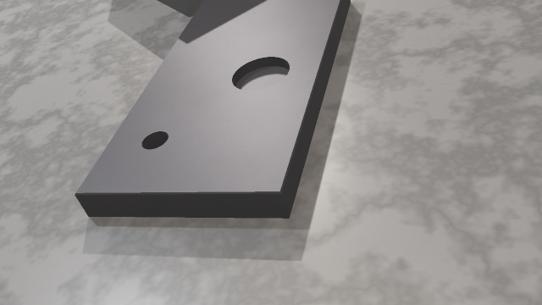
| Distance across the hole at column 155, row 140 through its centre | 1.1 centimetres |
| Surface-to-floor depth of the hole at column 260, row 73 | 0.5 centimetres |
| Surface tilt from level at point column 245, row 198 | 90 degrees |
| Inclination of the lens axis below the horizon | 38 degrees |
